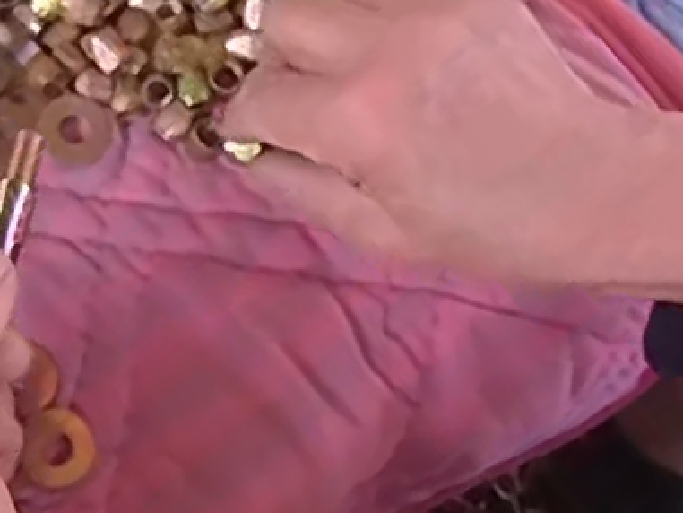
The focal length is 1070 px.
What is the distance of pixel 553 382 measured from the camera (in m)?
0.394

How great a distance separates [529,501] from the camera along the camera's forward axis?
2.488 feet

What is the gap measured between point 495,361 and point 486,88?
10.6 centimetres

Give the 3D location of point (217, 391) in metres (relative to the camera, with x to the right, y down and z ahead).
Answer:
(-0.040, 0.043, 0.335)

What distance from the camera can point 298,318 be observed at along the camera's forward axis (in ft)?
1.133

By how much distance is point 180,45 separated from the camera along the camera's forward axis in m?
0.359

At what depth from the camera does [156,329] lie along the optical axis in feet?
1.122

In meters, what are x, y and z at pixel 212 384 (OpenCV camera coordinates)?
(-0.042, 0.041, 0.335)

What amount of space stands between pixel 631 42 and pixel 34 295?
22.5 cm

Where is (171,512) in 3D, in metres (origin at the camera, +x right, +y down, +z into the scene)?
(-0.053, 0.078, 0.322)

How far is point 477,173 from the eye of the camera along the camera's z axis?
29.3 cm

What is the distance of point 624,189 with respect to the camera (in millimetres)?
303

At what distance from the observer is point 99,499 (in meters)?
0.319

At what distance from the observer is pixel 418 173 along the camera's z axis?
0.955 feet
